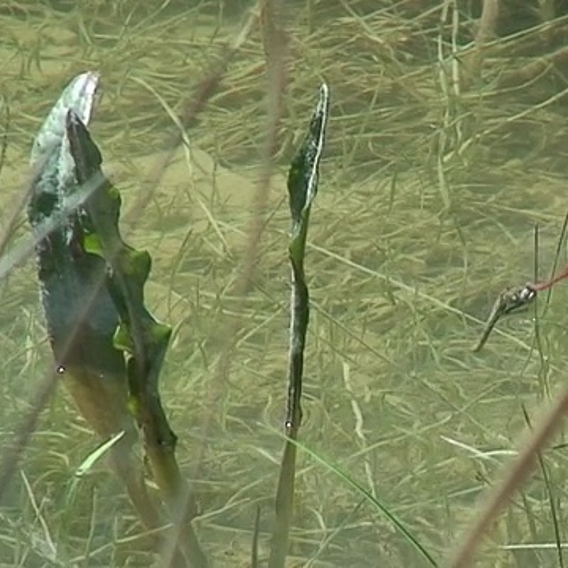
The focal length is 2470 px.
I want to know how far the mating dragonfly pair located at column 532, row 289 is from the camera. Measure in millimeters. 1070
